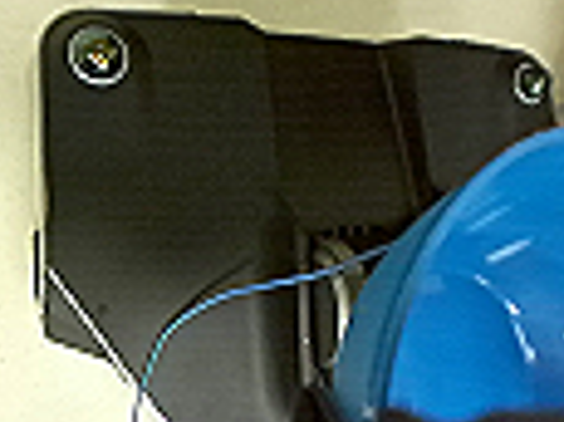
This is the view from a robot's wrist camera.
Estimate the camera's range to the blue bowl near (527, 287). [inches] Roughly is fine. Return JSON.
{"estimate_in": 7}
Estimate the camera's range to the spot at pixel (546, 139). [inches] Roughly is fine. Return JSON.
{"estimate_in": 6}
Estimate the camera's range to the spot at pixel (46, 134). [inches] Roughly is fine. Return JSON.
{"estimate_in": 15}
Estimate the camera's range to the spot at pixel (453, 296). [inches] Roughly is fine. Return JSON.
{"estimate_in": 7}
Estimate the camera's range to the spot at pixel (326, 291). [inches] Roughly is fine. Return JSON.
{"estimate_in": 15}
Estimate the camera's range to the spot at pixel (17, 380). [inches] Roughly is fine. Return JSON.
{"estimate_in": 25}
